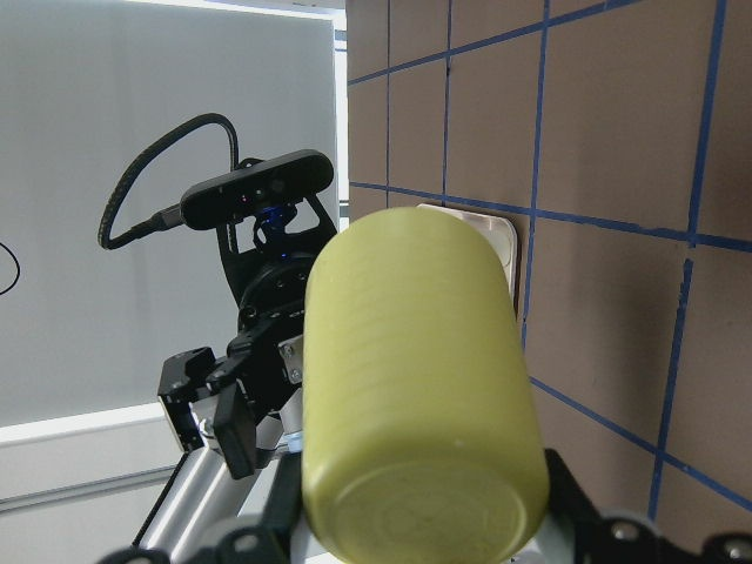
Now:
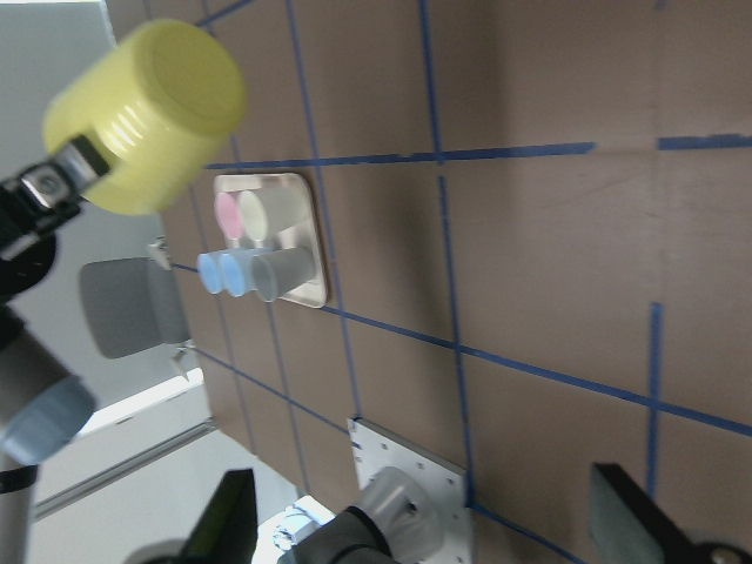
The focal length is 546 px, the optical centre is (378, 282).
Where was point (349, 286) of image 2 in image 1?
[538, 348]
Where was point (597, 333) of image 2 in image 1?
out of view
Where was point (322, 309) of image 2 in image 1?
hidden
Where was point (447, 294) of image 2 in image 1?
[661, 391]
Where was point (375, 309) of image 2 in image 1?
[563, 381]
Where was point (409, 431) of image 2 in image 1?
hidden
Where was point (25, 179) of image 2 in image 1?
moved
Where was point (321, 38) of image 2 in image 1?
[574, 88]
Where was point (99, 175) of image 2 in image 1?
moved
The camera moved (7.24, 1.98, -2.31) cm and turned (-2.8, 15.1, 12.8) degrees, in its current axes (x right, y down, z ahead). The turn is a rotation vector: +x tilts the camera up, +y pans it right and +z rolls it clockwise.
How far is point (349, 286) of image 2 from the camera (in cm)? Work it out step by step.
In image 1: (538, 348)
Lens distortion: small
Corrected for the turn = (538, 348) rotated by (2.8, -15.1, -12.8) degrees = (398, 299)
Shift in x = 398 - 349 = 49 px
Pixels from centre = 398 - 378 = 20 px
Depth = (focal length * move right - pixels from centre * move ahead) / shift = (546 * 7.24 - 20 * (-2.31)) / 49 = (3953.04 - (-46.2)) / 49 = 3999.24 / 49 = 81.6 cm
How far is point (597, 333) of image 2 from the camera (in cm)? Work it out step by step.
In image 1: out of view, so can't triangulate
Depth by eye ~ 53.3 cm
